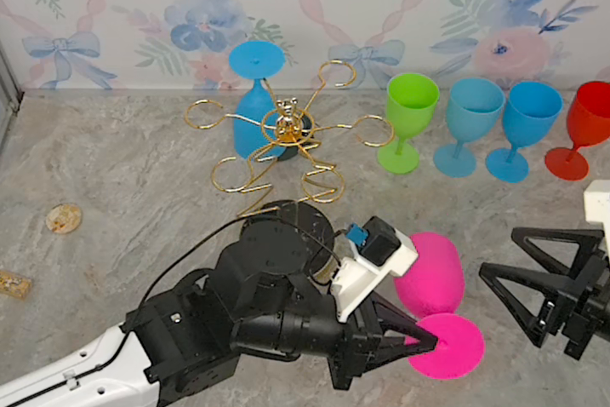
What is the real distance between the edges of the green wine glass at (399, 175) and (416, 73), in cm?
19.8
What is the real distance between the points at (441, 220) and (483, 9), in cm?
38.6
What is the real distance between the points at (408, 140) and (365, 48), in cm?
19.4
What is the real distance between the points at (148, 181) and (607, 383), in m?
0.772
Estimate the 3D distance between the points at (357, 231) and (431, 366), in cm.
17.0
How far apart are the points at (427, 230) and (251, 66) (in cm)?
42.6
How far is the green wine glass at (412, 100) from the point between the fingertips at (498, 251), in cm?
44.9
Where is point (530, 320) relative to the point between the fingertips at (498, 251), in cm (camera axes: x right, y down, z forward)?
1.0, 5.2, -5.1
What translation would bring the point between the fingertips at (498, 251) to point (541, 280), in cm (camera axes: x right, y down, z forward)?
1.1, 1.3, -7.3
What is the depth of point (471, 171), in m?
1.128
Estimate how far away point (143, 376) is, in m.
0.491
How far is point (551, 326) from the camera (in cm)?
51.9
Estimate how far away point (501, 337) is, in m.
0.930
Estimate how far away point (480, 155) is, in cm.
114.7
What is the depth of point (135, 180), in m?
1.109
